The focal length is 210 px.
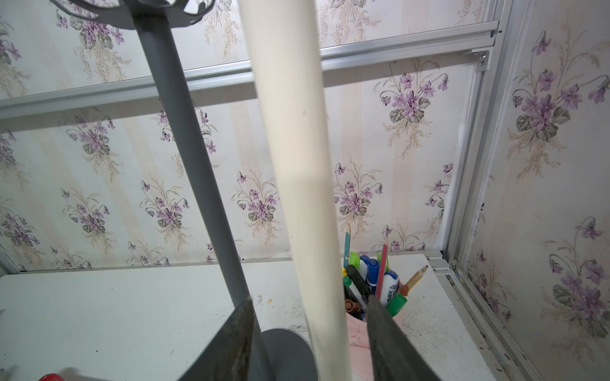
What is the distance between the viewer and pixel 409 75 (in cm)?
39.1

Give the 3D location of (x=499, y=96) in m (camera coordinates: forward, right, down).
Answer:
(0.351, 0.316, -0.142)

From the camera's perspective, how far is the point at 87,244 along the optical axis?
57.5 centimetres

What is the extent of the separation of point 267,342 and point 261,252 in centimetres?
24.0

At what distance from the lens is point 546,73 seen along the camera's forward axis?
280 mm

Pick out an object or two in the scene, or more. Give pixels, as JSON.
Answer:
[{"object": "cream rack pole", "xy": [289, 132]}]

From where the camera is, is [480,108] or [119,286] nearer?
[480,108]

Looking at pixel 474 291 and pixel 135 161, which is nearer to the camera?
pixel 474 291

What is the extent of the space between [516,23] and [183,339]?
708mm

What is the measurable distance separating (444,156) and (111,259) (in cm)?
87.2

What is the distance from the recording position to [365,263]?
12.31 inches

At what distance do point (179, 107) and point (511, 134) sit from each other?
0.457m

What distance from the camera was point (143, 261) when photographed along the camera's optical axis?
0.589 m

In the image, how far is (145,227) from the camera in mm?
553

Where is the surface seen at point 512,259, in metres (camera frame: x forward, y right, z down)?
(0.357, 0.343, 0.110)

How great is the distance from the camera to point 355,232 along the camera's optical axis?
21.00 inches

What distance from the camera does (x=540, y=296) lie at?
0.312 meters

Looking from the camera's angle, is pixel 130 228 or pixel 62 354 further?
pixel 130 228
